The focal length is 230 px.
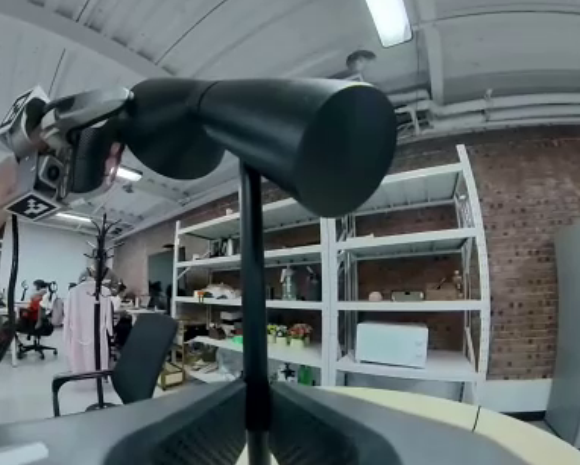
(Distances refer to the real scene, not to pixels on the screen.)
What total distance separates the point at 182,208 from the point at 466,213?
12.643 feet

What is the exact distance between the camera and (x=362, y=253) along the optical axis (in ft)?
6.065

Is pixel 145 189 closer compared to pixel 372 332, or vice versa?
pixel 372 332

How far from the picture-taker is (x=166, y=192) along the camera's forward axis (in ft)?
11.771

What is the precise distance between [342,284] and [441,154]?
1549mm

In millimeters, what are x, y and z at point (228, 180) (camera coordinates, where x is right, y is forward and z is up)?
(-913, 3405, 810)

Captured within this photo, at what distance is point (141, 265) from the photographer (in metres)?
4.331

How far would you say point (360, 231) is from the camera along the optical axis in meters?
2.217

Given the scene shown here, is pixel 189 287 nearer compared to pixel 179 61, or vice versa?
pixel 179 61

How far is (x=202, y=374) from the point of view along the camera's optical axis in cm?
204.8

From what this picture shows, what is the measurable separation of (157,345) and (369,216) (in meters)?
2.035

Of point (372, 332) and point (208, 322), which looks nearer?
point (372, 332)

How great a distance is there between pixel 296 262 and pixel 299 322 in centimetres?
65.4

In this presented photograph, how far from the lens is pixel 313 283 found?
1.702 meters

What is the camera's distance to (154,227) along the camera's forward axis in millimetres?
4340

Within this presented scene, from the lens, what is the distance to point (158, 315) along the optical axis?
90.4 cm

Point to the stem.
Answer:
(252, 284)

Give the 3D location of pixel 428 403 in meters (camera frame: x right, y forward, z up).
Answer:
(0.456, 0.551, -0.507)
